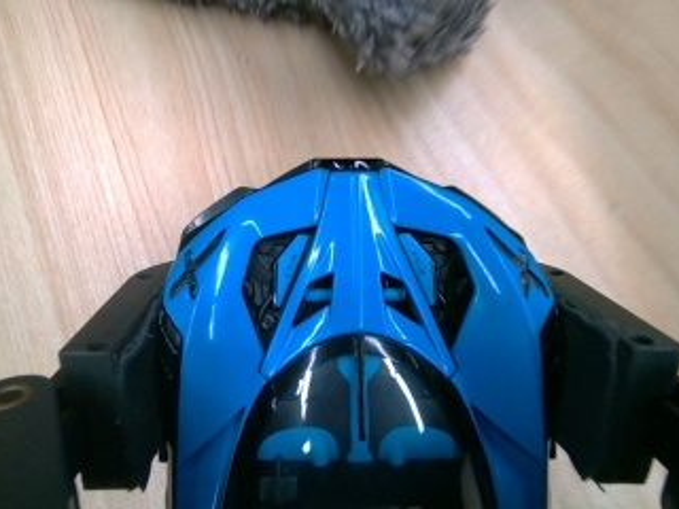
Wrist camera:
Q: From the car at pixel [355, 319], how far is the grey cloth at pixel [387, 26] (centimeters)? Format: JSON
A: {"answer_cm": 8.8}
Q: At what distance from the camera does the car at pixel [355, 319] appear (centimeters)? Format: JSON
A: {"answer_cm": 6.8}
Q: depth from camera for pixel [338, 467]
Give it in centimeters. Format: JSON
A: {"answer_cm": 6.4}
Q: In this image, is the grey cloth at pixel [387, 26] over 9 centimeters away from the camera? Format: JSON
A: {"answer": true}
Q: How far back from the lens is pixel [512, 200] (centimeters)? Format: JSON
A: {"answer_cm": 13.3}
Q: Please tell me the depth of pixel [204, 32] as seen from the camera. Give it in centimeters. Format: JSON
A: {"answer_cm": 13.4}
Q: Find the distance between pixel [563, 73] and the camera. Give it in centimeters. Format: JSON
A: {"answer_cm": 14.3}
